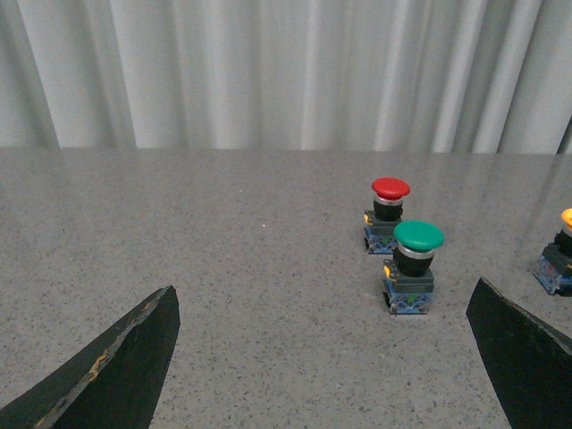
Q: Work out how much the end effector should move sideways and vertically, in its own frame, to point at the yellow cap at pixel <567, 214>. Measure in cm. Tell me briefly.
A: Move 24.3 centimetres right and 8.5 centimetres down.
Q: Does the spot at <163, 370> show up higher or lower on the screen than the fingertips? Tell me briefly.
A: In the 2D image, the spot at <163, 370> appears lower than the fingertips.
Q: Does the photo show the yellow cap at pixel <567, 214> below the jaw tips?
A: No.
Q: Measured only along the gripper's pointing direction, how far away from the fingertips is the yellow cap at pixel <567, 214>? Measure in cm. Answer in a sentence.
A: The fingertips would come level with the yellow cap at pixel <567, 214> after a forward move of 19.8 centimetres.
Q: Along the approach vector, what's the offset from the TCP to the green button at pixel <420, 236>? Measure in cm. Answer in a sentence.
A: Looking down the gripper's axis, the fingertips are behind the green button at pixel <420, 236> by 15.5 centimetres.
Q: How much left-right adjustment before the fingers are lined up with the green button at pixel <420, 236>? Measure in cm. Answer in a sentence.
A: For the fingers to line up with the green button at pixel <420, 236>, the hand should shift 9.6 centimetres right.
